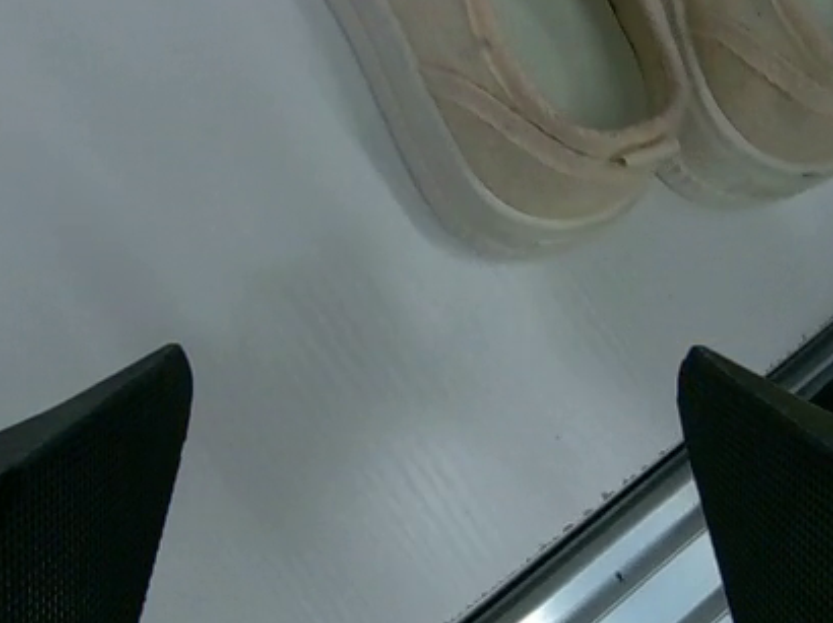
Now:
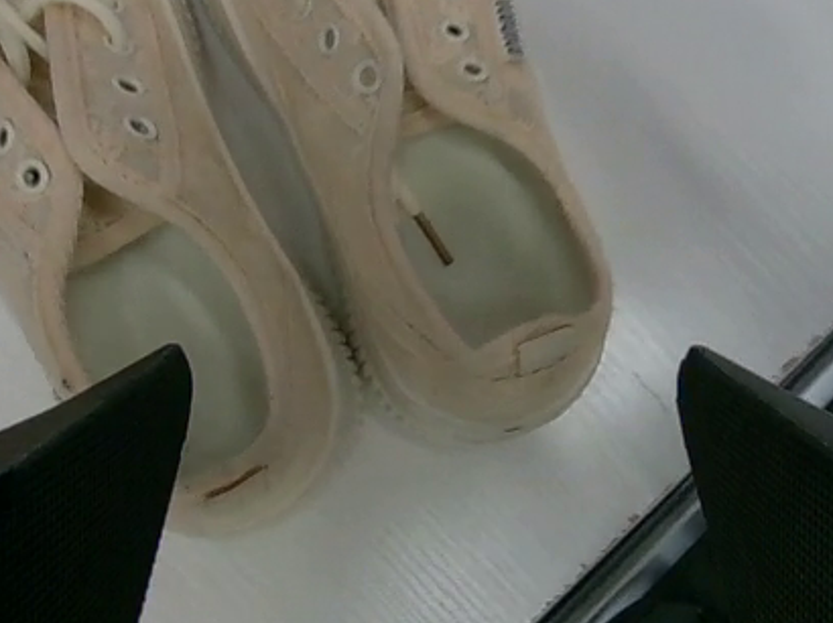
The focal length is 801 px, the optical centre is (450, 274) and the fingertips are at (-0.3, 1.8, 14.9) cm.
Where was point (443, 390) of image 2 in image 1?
[778, 117]
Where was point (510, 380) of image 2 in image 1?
out of view
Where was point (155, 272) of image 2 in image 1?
out of view
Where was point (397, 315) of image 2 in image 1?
[756, 34]
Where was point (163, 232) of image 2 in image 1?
out of view
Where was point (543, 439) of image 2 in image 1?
[786, 218]
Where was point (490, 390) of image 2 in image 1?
out of view
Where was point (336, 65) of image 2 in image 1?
out of view
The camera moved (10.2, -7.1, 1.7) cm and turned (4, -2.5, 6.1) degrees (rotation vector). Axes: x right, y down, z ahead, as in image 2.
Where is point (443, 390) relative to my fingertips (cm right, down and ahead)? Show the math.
In image 1: (778, 117)
Lens distortion: small
With the camera's turn undone = (778, 117) rotated by (-4, 2.5, -6.1) degrees = (799, 136)
Disparity in x = 799 - 443 = 356 px
Pixels from centre = 799 - 450 = 349 px
Depth = (focal length * move right - pixels from centre * move ahead) / disparity = (801 * 10.2 - 349 * 1.7) / 356 = (8170.2 - 593.3) / 356 = 7576.9 / 356 = 21.3 cm
Right of the camera = (x - centre x) * depth / focal length = (443 - 450) * 21.3 / 801 = -0.2 cm
Down from the camera = (y - centre y) * depth / focal length = (390 - 274) * 21.3 / 801 = 3.1 cm
Offset = (right, down, depth) - fingertips = (-0.2, 3.1, 21.3) - (-0.3, 1.8, 14.9) = (0.1, 1.3, 6.4) cm
Between the fingers? no
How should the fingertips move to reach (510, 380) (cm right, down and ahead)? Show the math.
In image 1: out of view, so can't triangulate
Depth by eye: about 19.9 cm
Right of the camera = (x - centre x) * depth / focal length = (510 - 450) * 19.9 / 801 = 1.5 cm
Down from the camera = (y - centre y) * depth / focal length = (380 - 274) * 19.9 / 801 = 2.6 cm
Offset = (right, down, depth) - fingertips = (1.5, 2.6, 19.9) - (-0.3, 1.8, 14.9) = (1.8, 0.8, 5.0) cm
Between the fingers? no
